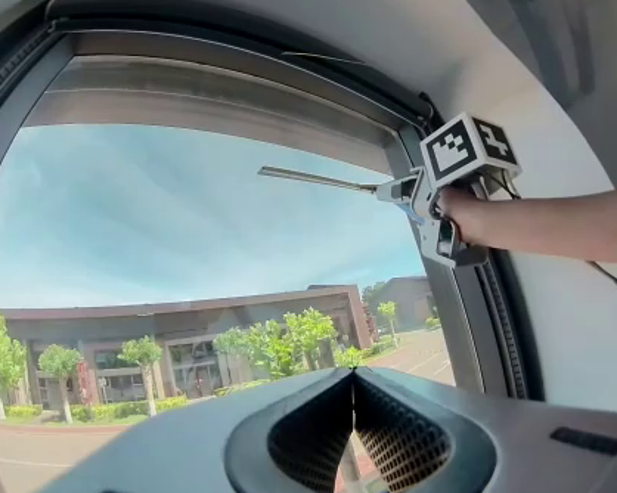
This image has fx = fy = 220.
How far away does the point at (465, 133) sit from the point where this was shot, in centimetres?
around 17.9 cm

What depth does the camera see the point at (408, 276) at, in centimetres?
around 50.0 cm

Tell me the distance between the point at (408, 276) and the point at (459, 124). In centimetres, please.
around 38.7 cm

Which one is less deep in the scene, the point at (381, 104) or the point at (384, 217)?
the point at (381, 104)

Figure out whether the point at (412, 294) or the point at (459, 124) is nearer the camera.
the point at (459, 124)

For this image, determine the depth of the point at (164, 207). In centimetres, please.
around 35.4 cm

